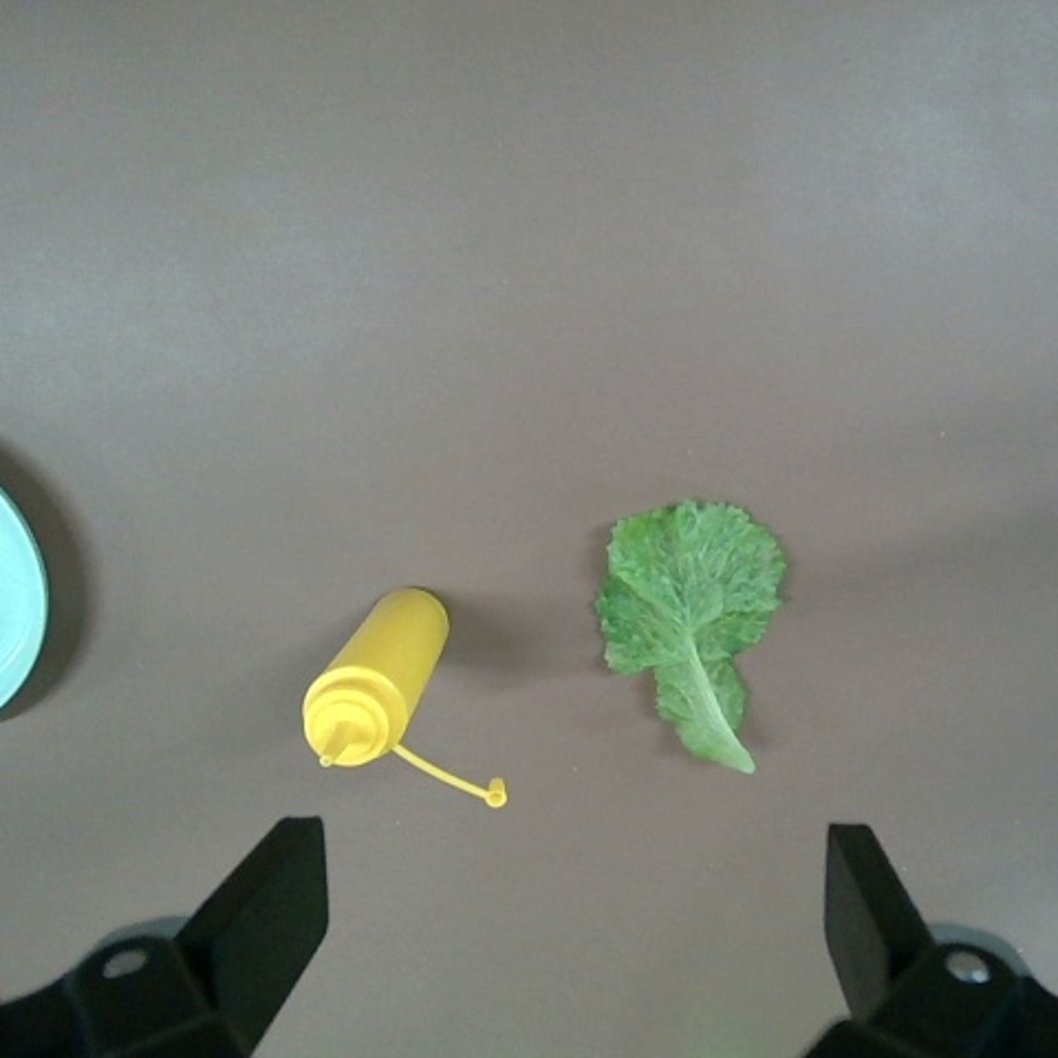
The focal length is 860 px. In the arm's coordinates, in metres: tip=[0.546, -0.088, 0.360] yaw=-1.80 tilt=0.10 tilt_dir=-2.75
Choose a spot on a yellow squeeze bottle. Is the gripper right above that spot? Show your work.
Yellow squeeze bottle: at (378, 673)
Where the gripper would land: (580, 513)
Offset right in the image ≈ -0.094 m
Offset up in the image ≈ -0.049 m
Image right, in the arm's axes = (cos(yaw), sin(yaw)) = (cos(-1.80), sin(-1.80)) = (-0.227, -0.974)
Image up, in the arm's axes = (-sin(yaw), cos(yaw)) = (0.974, -0.227)
Move = offset right × image right + offset up × image up = -0.094 × (-0.227, -0.974) + (-0.049) × (0.974, -0.227) = (-0.026, 0.103) m
Target = tip + move = (0.546, -0.088) + (-0.026, 0.103) = (0.520, 0.015) m
Length of the move = √((-0.026)² + 0.103²) = 0.106 m
Lined up (within 0.02 m)? 0.106 ≥ 0.02, so no
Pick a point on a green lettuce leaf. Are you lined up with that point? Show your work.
Green lettuce leaf: at (691, 596)
Where the gripper would land: (580, 513)
Offset right in the image ≈ 0.066 m
Offset up in the image ≈ -0.049 m
Image right, in the arm's axes = (cos(yaw), sin(yaw)) = (cos(-1.80), sin(-1.80)) = (-0.227, -0.974)
Image up, in the arm's axes = (-sin(yaw), cos(yaw)) = (0.974, -0.227)
Move = offset right × image right + offset up × image up = 0.066 × (-0.227, -0.974) + (-0.049) × (0.974, -0.227) = (-0.063, -0.053) m
Target = tip + move = (0.546, -0.088) + (-0.063, -0.053) = (0.483, -0.141) m
Length of the move = √((-0.063)² + (-0.053)²) = 0.082 m
Lined up (within 0.02 m)? 0.082 ≥ 0.02, so no
